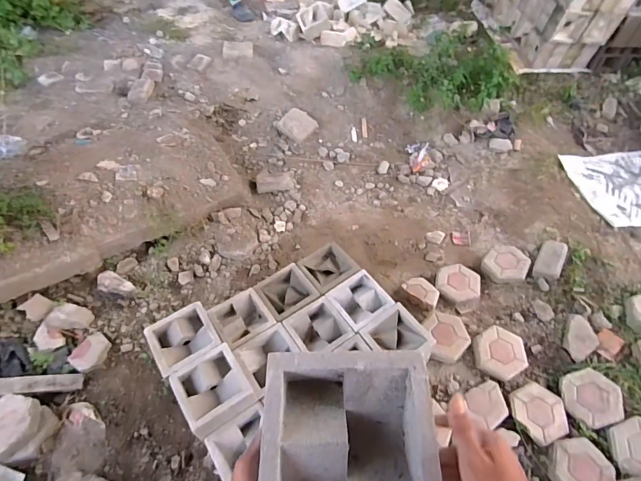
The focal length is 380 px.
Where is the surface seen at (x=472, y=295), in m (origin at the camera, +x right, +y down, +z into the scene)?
(0.710, 0.255, 1.740)

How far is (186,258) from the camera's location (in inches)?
75.30

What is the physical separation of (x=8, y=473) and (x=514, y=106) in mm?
3064

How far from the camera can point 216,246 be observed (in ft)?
6.421

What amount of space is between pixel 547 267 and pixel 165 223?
1842mm

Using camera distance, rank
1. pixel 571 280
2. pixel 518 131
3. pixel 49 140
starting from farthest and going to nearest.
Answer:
1. pixel 518 131
2. pixel 49 140
3. pixel 571 280

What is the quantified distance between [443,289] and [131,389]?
141.2 centimetres

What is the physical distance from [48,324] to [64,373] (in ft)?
0.736

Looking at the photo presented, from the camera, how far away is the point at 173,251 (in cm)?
191.5

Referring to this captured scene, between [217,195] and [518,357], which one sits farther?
[217,195]

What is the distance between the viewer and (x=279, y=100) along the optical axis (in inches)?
101.95

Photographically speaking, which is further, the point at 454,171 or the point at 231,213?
the point at 454,171

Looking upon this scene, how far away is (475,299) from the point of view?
68.23 inches

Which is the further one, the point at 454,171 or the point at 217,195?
the point at 454,171

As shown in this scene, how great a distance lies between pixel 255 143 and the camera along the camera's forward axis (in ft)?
7.995

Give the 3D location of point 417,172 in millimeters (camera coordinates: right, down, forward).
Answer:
(589, -410, 2283)

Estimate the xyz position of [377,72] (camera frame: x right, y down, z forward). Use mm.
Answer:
(392, -1151, 2592)

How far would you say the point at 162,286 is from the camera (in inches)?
72.35

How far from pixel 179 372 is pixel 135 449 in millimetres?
455

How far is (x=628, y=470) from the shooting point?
4.247 feet

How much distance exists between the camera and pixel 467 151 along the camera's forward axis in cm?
230.4

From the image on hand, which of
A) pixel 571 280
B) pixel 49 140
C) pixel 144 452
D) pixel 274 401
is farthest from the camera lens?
pixel 49 140

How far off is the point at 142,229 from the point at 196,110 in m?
0.936
